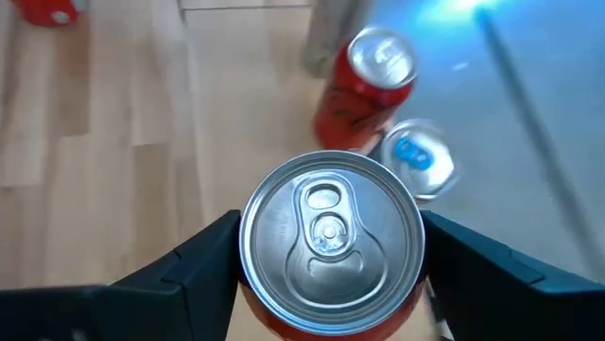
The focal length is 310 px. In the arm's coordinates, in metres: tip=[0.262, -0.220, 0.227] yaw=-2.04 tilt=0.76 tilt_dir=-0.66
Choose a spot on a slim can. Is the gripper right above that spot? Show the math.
Slim can: pixel (333, 228)
Spot straight below the gripper: (337, 224)
Gap right in the picture ≈ -0.006 m
Gap up in the picture ≈ -0.005 m
Picture right, in the arm's axes = (cos(yaw), sin(yaw)) = (cos(-2.04), sin(-2.04)) = (-0.452, -0.892)
Picture up, in the arm's axes = (-sin(yaw), cos(yaw)) = (0.892, -0.452)
Move = gap right * picture right + gap up * picture up = -0.006 * (-0.452, -0.892) + (-0.005) * (0.892, -0.452) = (-0.002, 0.008) m
Goal = tip + move = (0.262, -0.220) + (-0.002, 0.008) = (0.260, -0.212) m
Distance to move = sqrt((-0.002)^2 + 0.008^2) = 0.008 m
Lined up (within 0.02 m)? 0.008 < 0.02, so yes
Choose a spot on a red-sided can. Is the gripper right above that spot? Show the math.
Red-sided can: pixel (369, 88)
Spot straight below the gripper: (337, 224)
Gap right in the picture ≈ 0.047 m
Gap up in the picture ≈ 0.117 m
Picture right, in the arm's axes = (cos(yaw), sin(yaw)) = (cos(-2.04), sin(-2.04)) = (-0.452, -0.892)
Picture up, in the arm's axes = (-sin(yaw), cos(yaw)) = (0.892, -0.452)
Move = gap right * picture right + gap up * picture up = 0.047 * (-0.452, -0.892) + 0.117 * (0.892, -0.452) = (0.083, -0.095) m
Goal = tip + move = (0.262, -0.220) + (0.083, -0.095) = (0.345, -0.315) m
Distance to move = sqrt(0.083^2 + (-0.095)^2) = 0.126 m
Lined up (within 0.02 m)? 0.126 >= 0.02, so no
